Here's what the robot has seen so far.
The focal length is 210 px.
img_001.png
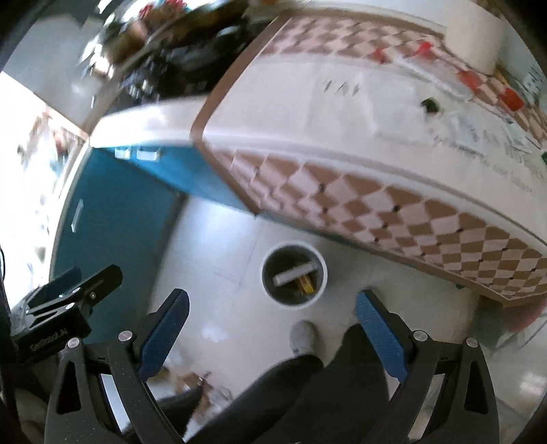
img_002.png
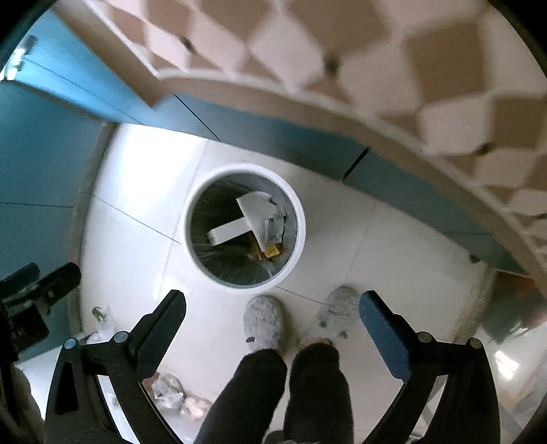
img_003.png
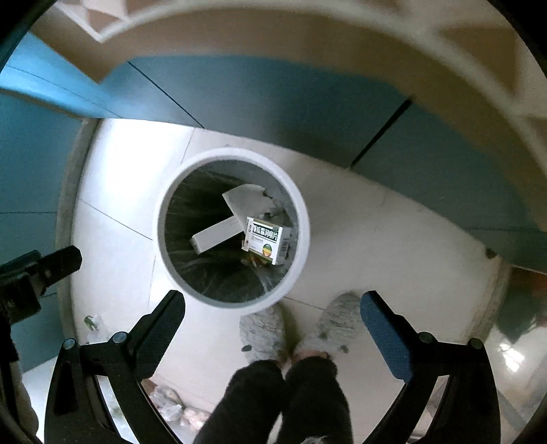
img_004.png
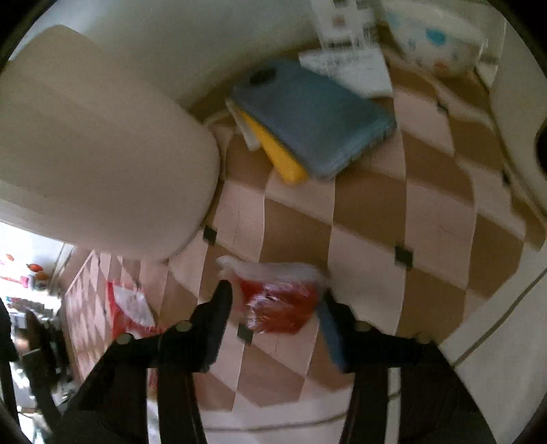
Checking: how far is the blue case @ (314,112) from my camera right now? 13.7 cm.
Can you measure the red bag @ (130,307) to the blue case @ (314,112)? Around 27.0 cm.
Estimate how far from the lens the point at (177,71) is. It's about 15.9 cm away.
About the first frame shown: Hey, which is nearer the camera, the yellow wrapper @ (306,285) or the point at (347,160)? That would be the point at (347,160).
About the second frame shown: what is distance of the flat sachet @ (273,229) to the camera 55.5 cm.
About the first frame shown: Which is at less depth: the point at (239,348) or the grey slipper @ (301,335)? It looks like the grey slipper @ (301,335) is nearer.
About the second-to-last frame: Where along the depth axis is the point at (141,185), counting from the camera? It's about 62.0 cm away.
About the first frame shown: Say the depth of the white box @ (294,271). 87.8 cm from the camera.
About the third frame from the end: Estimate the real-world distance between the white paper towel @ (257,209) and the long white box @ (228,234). About 9.7 cm.
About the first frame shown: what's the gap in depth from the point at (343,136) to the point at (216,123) By about 6.5 cm.
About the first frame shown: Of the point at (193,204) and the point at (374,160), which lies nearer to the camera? The point at (374,160) is closest.
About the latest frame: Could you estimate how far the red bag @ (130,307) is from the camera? I'd estimate 19.2 cm.
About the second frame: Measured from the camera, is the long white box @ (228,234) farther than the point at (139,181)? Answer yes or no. No.
